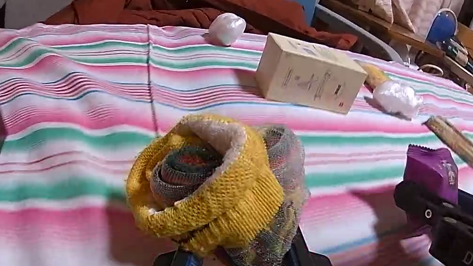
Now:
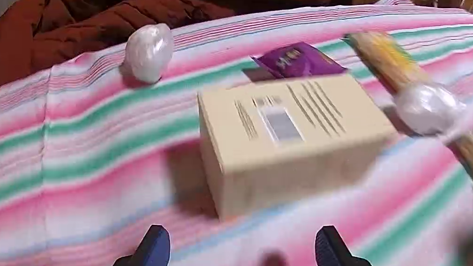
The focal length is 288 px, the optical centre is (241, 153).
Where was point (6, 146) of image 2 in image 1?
[115, 44]
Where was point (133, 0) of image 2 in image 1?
[205, 10]
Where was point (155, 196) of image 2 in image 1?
[228, 82]
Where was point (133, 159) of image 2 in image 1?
[213, 68]
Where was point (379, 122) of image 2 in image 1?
[359, 68]
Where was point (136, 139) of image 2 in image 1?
[215, 62]
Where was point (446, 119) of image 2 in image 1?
[409, 105]
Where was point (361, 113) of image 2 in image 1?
[349, 62]
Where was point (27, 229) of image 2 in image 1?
[133, 76]
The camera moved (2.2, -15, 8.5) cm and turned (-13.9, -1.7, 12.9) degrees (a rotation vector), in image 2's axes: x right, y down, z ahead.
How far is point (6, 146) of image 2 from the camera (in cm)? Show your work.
Match in image 1: (115, 44)
Lens distortion: too large to triangulate
Depth by eye ≈ 17.4 cm
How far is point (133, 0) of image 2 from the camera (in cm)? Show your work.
Match in image 1: (205, 10)
Lens distortion: too large to triangulate
Depth by eye ≈ 33.2 cm
